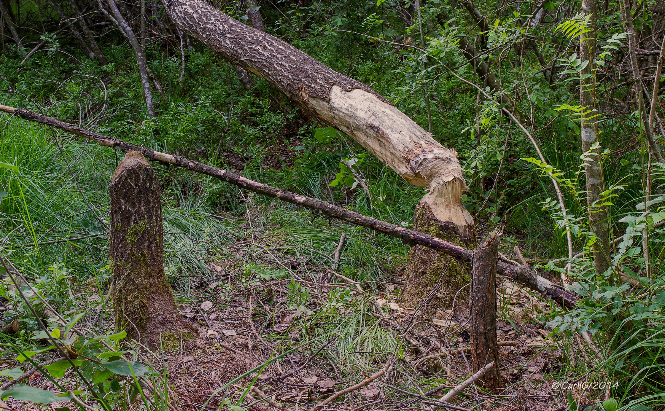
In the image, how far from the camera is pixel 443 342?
103 inches

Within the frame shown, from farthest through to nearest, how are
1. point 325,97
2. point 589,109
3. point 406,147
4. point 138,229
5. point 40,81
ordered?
point 40,81 > point 325,97 > point 406,147 > point 138,229 > point 589,109

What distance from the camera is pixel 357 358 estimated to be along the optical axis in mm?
2467

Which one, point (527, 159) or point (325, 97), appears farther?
point (325, 97)

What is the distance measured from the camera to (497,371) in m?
2.21

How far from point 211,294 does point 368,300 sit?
1.14m

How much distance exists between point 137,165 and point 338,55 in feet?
10.7

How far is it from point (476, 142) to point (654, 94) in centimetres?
191

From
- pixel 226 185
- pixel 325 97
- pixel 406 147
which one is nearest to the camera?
pixel 406 147

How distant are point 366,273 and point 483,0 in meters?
3.51

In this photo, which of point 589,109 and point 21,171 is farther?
point 21,171

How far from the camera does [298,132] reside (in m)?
5.79

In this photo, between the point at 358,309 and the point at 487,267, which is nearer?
the point at 487,267

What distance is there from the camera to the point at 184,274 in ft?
11.1

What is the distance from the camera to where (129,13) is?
7.04 metres

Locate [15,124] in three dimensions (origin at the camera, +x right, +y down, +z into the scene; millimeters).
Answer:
(-3201, -820, 4625)

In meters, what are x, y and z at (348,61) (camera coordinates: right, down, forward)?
(0.19, -1.65, 5.25)

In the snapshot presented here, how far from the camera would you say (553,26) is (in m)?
4.23

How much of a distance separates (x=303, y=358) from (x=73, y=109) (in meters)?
4.67

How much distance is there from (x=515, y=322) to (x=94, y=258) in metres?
3.04

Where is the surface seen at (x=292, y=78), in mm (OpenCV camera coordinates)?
(-365, -1170, 4211)

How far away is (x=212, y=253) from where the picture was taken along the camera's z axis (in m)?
3.78

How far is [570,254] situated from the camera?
2639 mm
